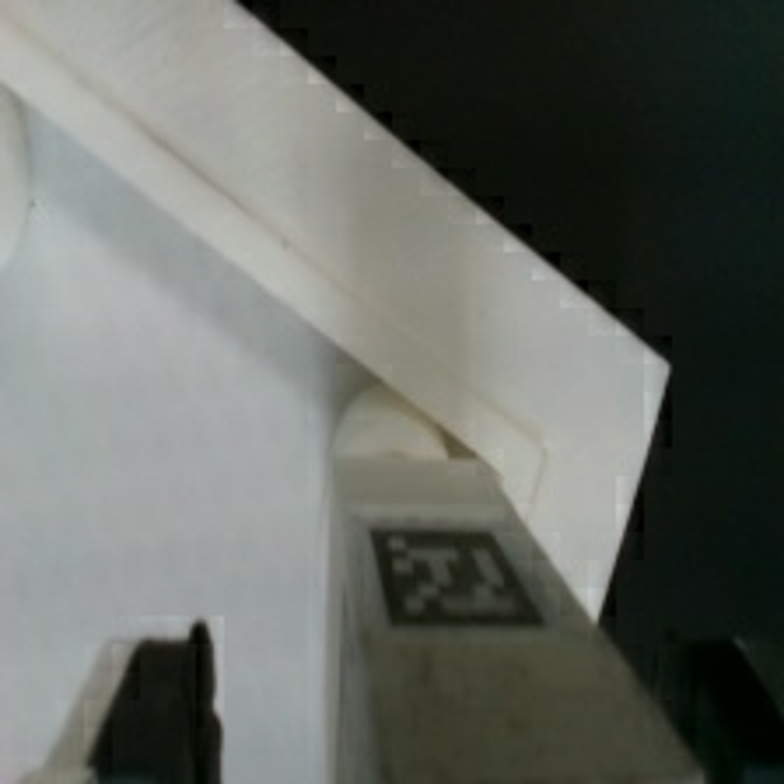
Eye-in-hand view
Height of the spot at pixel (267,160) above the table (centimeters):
2.6
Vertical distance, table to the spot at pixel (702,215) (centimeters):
0.0
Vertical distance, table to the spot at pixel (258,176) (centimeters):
2.6
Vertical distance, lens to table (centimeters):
14.2
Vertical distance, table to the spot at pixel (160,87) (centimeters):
2.6
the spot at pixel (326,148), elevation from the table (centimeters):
2.7
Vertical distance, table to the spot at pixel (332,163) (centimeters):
2.7
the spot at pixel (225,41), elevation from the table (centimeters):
2.7
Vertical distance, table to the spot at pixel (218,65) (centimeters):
2.6
